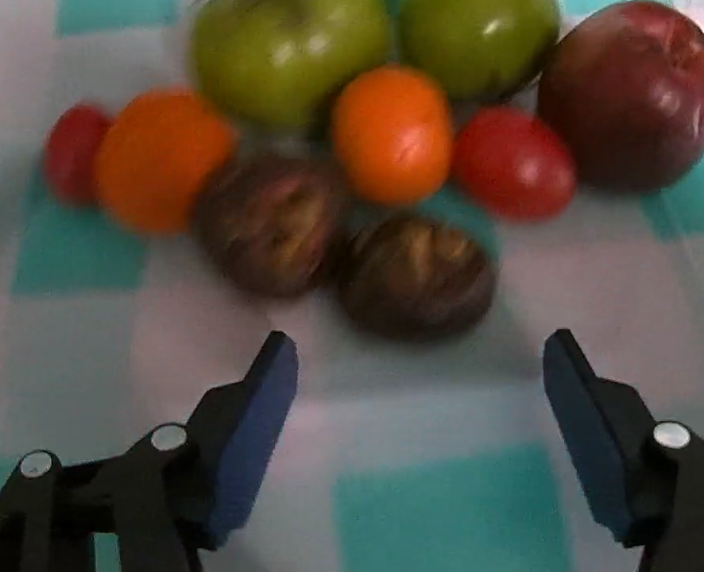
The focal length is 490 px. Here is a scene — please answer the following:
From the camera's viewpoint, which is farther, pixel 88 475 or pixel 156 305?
pixel 156 305

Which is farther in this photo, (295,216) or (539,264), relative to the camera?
(539,264)

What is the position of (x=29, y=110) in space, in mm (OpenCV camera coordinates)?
(-133, -63, 157)

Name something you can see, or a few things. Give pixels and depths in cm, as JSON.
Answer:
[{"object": "dark red apple", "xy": [630, 93], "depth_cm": 11.3}]

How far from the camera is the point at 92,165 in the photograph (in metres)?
0.138

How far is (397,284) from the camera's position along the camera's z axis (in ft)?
0.390

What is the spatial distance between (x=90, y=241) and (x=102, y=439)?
6.8 cm

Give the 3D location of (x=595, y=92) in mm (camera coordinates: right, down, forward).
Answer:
(69, -54, 119)

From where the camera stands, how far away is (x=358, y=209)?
13.9cm

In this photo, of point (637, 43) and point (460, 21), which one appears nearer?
point (637, 43)

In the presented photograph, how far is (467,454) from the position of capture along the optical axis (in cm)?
11.9

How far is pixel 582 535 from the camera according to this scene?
0.346 ft

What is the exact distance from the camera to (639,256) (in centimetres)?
14.0

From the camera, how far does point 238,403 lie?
3.65 inches

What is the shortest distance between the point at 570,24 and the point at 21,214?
23.7cm

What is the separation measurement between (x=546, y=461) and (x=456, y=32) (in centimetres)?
12.7

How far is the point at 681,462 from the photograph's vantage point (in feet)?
0.204

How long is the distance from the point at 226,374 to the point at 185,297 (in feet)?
0.092
